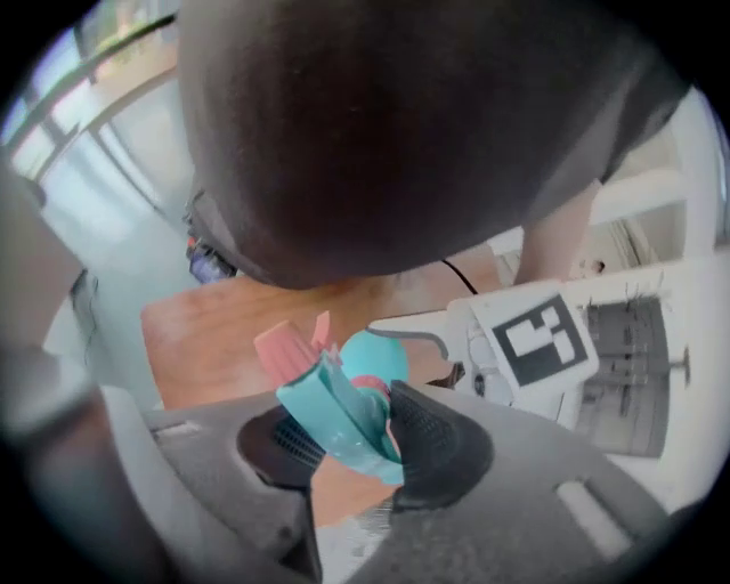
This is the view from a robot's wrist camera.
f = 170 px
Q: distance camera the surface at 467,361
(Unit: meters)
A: Approximately 0.137 meters.
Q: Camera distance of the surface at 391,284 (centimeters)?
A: Approximately 37.9 centimeters.
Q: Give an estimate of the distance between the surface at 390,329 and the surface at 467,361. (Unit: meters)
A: Approximately 0.082 meters.
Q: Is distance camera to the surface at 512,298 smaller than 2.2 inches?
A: No.
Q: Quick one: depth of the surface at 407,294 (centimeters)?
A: Approximately 39.2 centimeters.
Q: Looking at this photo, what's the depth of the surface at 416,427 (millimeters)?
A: Approximately 80 millimeters.
